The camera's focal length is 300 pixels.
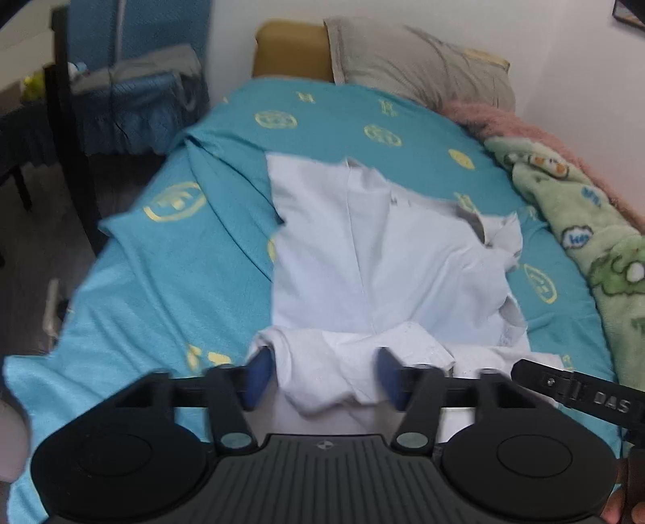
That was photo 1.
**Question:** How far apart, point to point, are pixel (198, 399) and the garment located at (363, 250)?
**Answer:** 17.4 centimeters

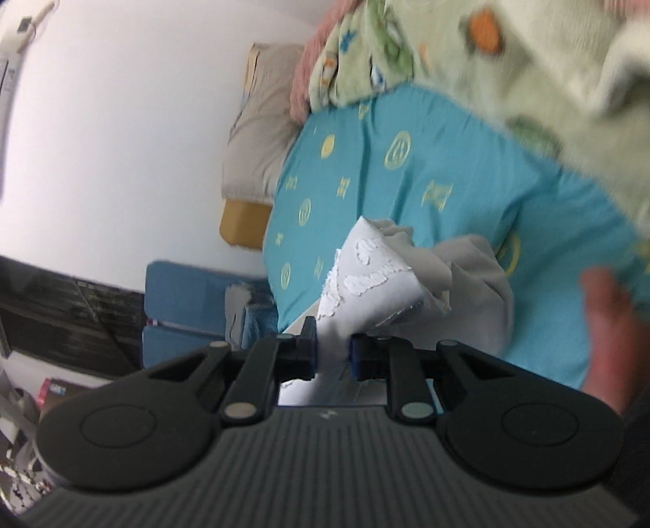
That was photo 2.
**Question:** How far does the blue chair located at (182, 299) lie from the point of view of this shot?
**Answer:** 148.5 centimeters

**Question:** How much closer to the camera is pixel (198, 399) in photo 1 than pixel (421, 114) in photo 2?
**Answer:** 40.5 centimeters

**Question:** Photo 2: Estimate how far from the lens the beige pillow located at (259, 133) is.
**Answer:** 110.8 centimeters

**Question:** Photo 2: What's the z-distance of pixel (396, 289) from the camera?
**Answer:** 10.8 centimeters

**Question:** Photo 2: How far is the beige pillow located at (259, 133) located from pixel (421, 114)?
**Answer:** 78.8 centimeters

